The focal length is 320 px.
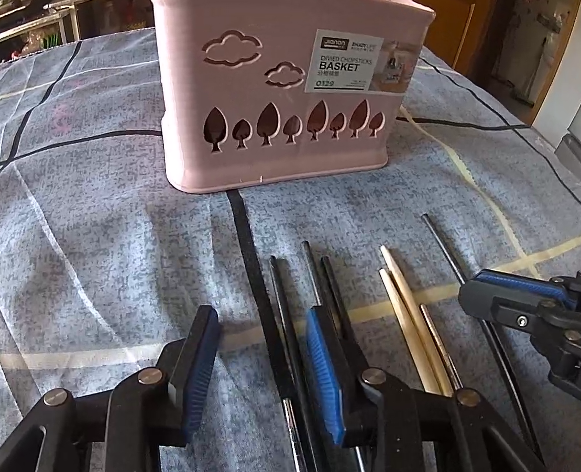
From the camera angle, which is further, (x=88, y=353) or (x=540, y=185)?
(x=540, y=185)

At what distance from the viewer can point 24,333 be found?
0.100m

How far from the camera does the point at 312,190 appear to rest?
180 millimetres

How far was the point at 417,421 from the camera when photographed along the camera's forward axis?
0.202ft

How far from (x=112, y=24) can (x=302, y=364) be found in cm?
148.9

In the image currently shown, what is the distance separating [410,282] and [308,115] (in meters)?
0.101

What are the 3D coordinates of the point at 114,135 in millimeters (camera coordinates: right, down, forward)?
(-121, -70, 192)

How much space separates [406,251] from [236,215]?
3.55 inches

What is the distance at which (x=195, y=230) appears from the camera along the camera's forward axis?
5.94 inches

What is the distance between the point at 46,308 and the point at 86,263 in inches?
1.17

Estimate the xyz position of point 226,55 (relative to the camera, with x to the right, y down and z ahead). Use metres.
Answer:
(-0.027, -0.078, 0.122)

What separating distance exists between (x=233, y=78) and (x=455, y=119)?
9.69 inches

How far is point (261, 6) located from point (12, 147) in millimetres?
216

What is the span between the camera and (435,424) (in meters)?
0.067

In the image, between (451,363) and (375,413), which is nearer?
(375,413)

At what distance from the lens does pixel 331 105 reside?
0.163 m

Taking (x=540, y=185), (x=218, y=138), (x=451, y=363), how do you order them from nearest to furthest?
(x=451, y=363)
(x=218, y=138)
(x=540, y=185)

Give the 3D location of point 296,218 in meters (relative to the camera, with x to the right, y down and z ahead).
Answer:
(0.003, -0.009, 0.165)

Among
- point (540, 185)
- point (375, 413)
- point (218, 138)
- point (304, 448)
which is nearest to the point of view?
point (375, 413)

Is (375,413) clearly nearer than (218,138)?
Yes

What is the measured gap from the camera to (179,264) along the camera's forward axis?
137mm

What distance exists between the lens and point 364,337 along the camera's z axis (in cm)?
12.9

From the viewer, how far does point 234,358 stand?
116mm
